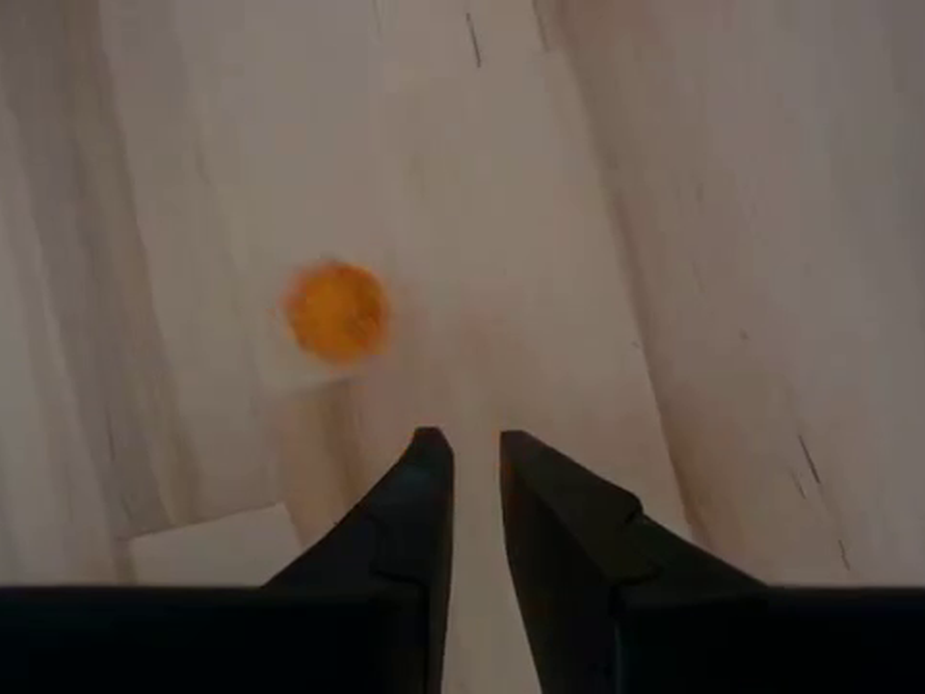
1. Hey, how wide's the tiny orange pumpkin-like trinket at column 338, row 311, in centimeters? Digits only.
2.5
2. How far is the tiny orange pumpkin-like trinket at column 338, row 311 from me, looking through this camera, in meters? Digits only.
0.154
